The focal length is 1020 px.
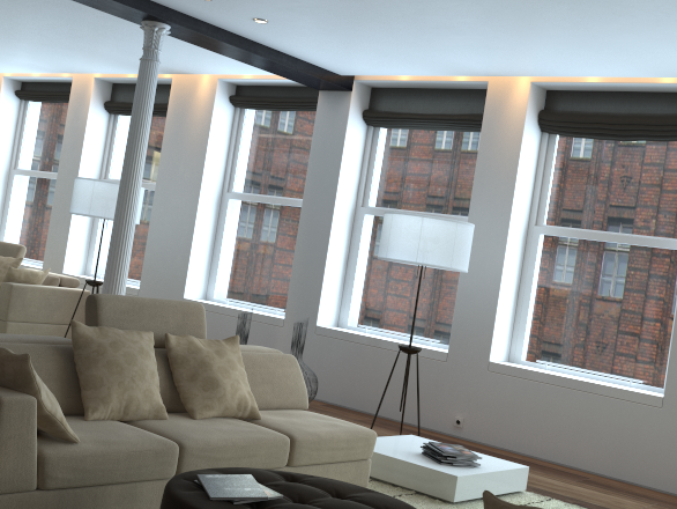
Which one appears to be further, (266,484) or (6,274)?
(6,274)

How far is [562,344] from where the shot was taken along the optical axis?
8.45 m

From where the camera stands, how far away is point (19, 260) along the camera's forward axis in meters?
11.0

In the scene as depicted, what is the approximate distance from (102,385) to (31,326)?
19.3 ft

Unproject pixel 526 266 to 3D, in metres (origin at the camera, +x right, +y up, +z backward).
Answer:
(1.58, -0.10, -8.71)

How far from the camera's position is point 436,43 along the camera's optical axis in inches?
298

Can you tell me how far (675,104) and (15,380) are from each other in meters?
5.86

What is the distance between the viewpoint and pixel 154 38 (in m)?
7.81

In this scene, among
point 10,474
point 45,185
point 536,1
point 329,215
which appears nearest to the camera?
point 10,474

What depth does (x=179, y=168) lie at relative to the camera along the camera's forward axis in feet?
35.7

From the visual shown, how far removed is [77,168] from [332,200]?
3826mm

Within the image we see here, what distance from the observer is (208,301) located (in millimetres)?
10777

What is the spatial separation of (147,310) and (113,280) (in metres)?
2.55

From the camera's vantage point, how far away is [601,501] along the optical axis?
22.4 feet

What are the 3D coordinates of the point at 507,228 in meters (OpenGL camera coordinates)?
(1.39, 0.22, -8.48)

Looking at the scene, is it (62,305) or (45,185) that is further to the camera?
(45,185)

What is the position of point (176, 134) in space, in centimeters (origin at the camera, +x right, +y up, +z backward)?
(-175, 129, -1097)

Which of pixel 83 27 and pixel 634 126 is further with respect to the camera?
pixel 83 27

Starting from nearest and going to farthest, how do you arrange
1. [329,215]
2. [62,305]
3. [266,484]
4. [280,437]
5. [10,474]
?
1. [10,474]
2. [266,484]
3. [280,437]
4. [329,215]
5. [62,305]

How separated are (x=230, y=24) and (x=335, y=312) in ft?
10.1

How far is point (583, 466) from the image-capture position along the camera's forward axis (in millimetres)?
7898

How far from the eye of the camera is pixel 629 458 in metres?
7.70

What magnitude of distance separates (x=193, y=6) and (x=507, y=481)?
4.03 m
